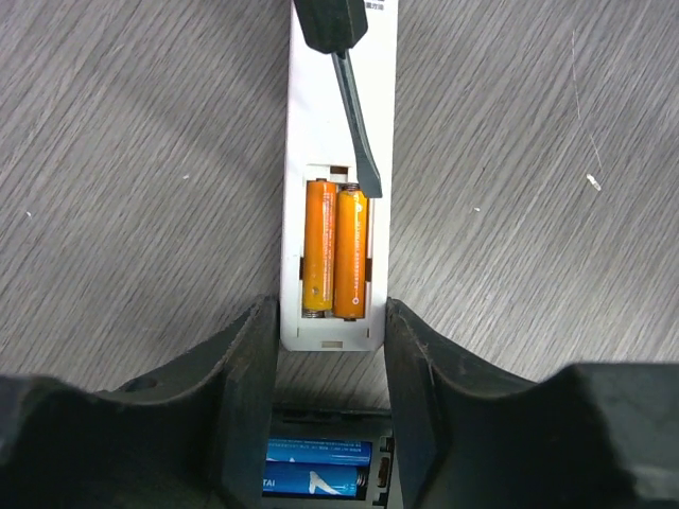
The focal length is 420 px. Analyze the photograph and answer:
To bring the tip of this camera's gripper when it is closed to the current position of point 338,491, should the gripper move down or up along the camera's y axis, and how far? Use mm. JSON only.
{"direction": "down", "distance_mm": 65}

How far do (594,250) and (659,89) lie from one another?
0.077 meters

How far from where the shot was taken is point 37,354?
14.1 cm

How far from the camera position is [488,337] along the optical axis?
16.8cm

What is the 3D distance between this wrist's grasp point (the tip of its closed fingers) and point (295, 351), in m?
0.022

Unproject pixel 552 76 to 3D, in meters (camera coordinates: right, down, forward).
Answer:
(0.088, -0.075, 0.171)

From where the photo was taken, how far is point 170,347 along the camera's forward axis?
0.485 feet

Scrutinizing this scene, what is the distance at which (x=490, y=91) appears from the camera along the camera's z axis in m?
0.167

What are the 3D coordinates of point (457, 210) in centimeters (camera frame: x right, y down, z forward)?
(4.6, -1.8, 16.5)

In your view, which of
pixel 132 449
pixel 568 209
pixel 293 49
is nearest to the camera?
pixel 132 449

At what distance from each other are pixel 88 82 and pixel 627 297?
8.98 inches

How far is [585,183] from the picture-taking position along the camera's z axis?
0.572 ft

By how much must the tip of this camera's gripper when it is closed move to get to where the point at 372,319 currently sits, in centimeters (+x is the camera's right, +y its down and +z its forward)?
(1.4, 0.3, -0.8)

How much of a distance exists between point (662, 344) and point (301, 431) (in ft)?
0.528

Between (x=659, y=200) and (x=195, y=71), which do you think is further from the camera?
(x=659, y=200)

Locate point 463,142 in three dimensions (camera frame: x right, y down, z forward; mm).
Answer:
(49, -45, 165)

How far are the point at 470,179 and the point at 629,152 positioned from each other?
0.247ft

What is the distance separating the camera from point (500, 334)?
0.553 feet

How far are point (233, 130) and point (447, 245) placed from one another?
3.61 inches

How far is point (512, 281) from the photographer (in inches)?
6.66

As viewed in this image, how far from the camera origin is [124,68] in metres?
0.144

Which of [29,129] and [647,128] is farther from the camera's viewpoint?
[647,128]

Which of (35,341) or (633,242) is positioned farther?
(633,242)

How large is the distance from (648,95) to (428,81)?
0.101 meters

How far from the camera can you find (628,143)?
0.178 m

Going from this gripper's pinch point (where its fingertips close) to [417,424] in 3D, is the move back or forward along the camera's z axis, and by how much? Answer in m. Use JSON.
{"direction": "back", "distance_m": 0.068}

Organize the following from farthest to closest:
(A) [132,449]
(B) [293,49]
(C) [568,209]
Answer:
1. (C) [568,209]
2. (B) [293,49]
3. (A) [132,449]
